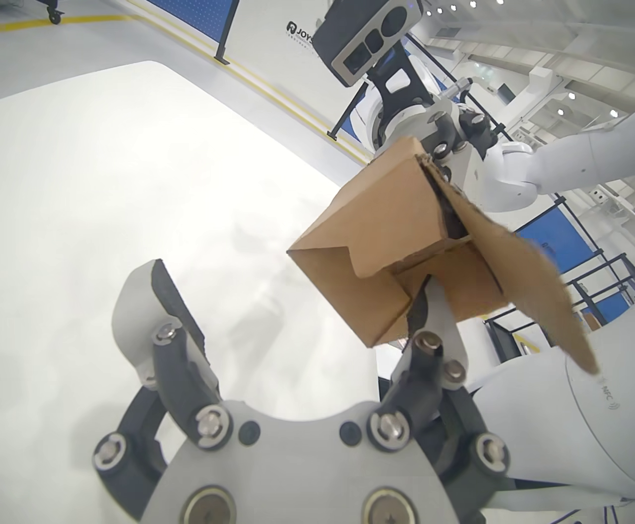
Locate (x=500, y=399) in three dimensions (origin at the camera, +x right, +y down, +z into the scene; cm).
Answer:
(33.9, 22.8, 38.4)

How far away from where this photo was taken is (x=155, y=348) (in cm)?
7.3

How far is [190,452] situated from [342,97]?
308.7cm

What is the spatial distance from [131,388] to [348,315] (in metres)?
0.184

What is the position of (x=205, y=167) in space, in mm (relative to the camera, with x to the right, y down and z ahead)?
(-161, -162, 382)

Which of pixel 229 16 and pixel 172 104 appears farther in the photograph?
pixel 229 16

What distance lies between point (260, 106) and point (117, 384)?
2638 millimetres

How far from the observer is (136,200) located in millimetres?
280

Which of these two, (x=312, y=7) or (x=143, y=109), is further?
(x=312, y=7)

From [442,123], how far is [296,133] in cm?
250.5

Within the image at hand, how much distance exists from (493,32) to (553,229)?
4.064 metres

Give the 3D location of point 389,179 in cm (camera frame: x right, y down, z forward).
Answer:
(3.5, -3.5, 9.6)

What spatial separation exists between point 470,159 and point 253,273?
259 mm

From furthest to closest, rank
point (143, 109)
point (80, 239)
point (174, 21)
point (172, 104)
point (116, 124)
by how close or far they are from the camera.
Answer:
point (174, 21) → point (172, 104) → point (143, 109) → point (116, 124) → point (80, 239)

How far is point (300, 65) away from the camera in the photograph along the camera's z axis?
2327 millimetres

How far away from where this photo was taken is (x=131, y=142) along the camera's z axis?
0.323 meters

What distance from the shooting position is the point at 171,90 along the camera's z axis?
1.475 ft

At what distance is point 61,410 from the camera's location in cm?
15.3

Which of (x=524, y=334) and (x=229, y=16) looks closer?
(x=229, y=16)

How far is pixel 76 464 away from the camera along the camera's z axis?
0.141 metres

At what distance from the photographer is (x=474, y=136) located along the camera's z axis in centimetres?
14.9

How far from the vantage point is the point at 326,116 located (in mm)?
2654

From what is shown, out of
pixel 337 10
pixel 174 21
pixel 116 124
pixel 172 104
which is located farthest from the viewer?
pixel 174 21
